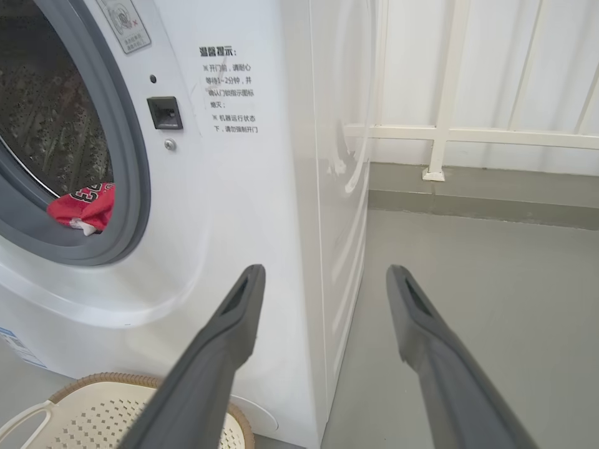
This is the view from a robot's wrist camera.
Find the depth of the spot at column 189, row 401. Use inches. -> about 2.4 in
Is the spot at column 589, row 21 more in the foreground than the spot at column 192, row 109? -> no
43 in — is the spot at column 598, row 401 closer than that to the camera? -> yes
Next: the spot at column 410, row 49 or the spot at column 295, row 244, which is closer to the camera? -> the spot at column 295, row 244
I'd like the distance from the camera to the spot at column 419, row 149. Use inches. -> about 44.6 in
